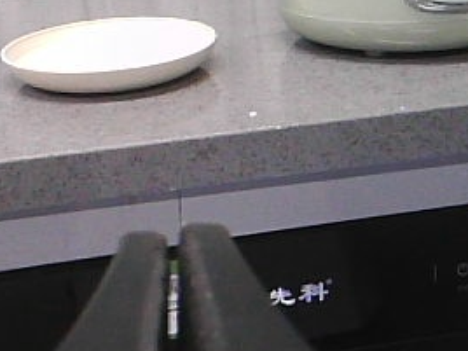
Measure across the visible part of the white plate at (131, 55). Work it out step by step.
True span ≈ 18.8 cm
Edge pixels: (0, 55), (208, 55)
Span in pixels = 208 - 0 = 208 px
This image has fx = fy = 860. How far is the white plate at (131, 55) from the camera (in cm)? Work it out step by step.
Distance from the camera = focal length × true span / span in pixels = 860 × 18.8 / 208 = 77.7 cm
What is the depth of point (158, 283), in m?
0.10
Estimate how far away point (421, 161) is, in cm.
64.9
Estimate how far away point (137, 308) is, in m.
0.09
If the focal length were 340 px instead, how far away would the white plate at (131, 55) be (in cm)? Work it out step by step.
Distance from the camera = focal length × true span / span in pixels = 340 × 18.8 / 208 = 30.7 cm
